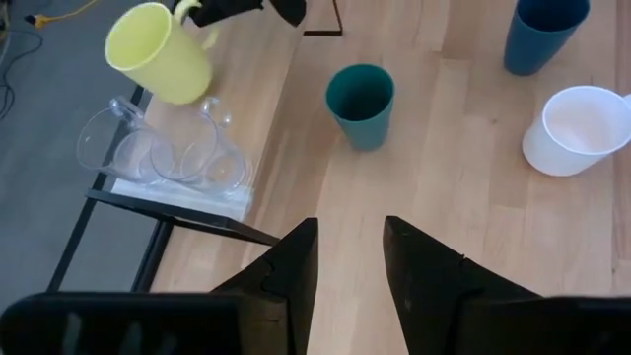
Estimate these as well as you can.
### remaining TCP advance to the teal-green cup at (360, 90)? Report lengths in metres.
Estimated 0.366 metres.

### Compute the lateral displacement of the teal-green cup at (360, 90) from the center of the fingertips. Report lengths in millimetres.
From here, 47 millimetres to the right.

